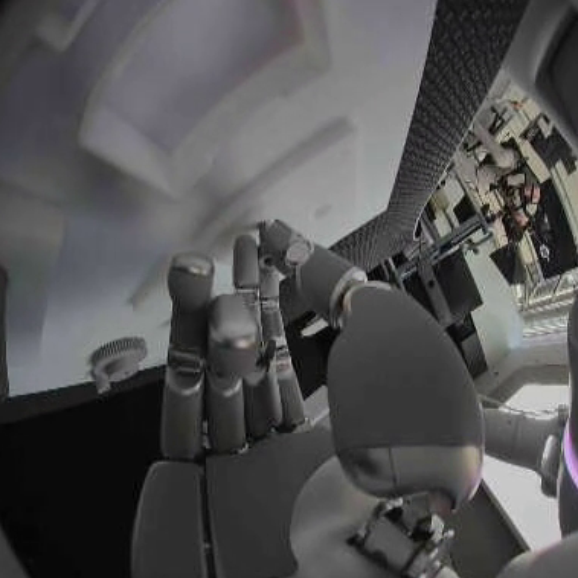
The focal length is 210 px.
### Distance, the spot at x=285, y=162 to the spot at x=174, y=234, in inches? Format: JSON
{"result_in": 2.7}

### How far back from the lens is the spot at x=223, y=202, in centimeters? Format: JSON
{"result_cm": 10.8}

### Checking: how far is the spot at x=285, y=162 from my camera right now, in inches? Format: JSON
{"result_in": 4.1}

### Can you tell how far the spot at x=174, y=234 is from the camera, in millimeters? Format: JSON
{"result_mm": 107}

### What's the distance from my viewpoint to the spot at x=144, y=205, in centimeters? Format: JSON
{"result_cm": 8.1}

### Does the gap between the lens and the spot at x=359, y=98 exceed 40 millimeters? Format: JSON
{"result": true}

